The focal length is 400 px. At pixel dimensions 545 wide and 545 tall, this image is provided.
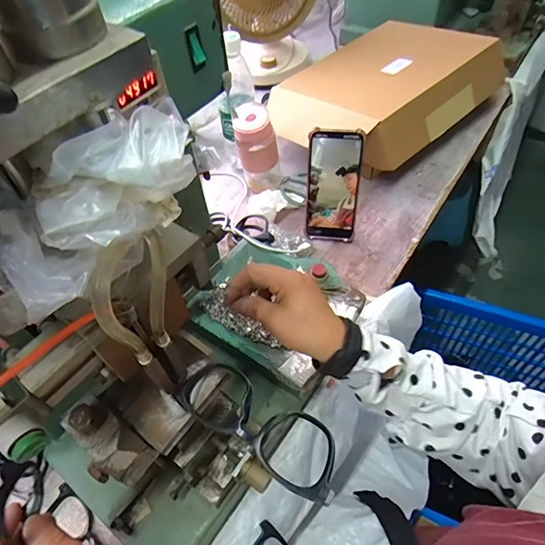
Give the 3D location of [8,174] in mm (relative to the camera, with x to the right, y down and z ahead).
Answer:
(-112, -42, 169)

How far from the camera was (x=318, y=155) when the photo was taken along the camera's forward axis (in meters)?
0.592

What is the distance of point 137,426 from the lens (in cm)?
30.5

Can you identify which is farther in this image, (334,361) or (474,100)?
(474,100)

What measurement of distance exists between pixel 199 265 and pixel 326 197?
388 millimetres

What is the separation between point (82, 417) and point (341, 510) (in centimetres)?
36.3

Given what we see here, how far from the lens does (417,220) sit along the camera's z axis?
67.5cm

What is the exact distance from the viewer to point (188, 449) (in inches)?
13.82

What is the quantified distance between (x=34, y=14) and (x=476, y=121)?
85.2cm

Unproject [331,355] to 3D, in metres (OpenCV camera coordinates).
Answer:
(0.050, 0.070, 0.339)

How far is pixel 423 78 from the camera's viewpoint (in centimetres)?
96.4

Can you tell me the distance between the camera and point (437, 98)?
2.291ft

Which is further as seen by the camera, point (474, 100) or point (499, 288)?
point (499, 288)

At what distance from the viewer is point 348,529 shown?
0.475 m

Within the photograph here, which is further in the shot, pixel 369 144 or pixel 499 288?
pixel 499 288

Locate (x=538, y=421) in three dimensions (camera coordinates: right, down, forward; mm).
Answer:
(210, 118, 323)

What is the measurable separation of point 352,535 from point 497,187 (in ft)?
3.742

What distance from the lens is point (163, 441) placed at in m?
0.300

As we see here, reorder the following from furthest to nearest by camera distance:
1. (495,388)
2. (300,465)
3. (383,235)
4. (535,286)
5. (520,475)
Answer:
(535,286) → (383,235) → (300,465) → (495,388) → (520,475)

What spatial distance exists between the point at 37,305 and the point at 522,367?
3.963 ft

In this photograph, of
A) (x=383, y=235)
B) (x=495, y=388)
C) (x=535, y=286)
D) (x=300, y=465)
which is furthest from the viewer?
(x=535, y=286)

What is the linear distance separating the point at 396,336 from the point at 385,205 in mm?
245

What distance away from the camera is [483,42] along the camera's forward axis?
0.808 metres
